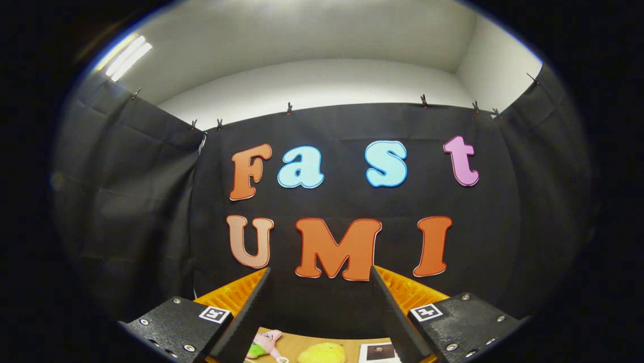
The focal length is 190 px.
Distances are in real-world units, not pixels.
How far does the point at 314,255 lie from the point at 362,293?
289mm

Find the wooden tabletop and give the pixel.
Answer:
(295,349)

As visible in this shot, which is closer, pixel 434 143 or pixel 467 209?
pixel 467 209

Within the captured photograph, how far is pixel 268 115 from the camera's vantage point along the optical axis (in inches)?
42.39

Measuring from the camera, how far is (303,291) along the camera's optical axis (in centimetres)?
69.3

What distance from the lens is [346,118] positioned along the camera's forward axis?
932 mm

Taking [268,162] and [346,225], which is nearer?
[346,225]

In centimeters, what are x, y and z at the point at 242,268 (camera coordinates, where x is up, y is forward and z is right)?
(-50.3, 79.8, -40.9)

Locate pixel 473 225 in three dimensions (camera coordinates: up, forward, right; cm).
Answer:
(-21.5, 61.5, 68.5)

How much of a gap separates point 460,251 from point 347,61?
1.94 metres

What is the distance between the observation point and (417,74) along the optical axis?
50.84 inches

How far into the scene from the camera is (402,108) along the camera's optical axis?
0.89 meters

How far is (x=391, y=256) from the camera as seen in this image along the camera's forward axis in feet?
2.18

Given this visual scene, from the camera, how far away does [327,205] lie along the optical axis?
0.80m

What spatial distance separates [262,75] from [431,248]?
6.890 ft

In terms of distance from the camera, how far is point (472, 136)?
0.74 m

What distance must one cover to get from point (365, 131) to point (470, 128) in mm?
630

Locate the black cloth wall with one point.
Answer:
(124, 206)

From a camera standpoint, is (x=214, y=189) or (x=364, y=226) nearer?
(x=364, y=226)
